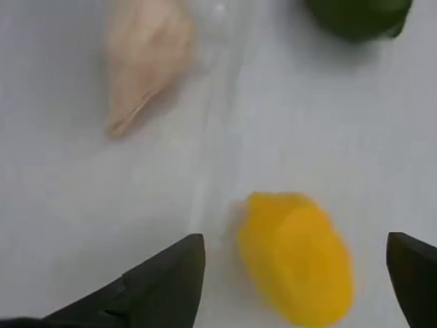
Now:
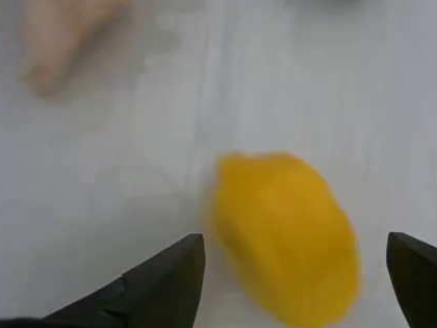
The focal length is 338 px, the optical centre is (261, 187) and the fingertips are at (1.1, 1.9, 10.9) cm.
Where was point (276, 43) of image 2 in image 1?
[293, 101]
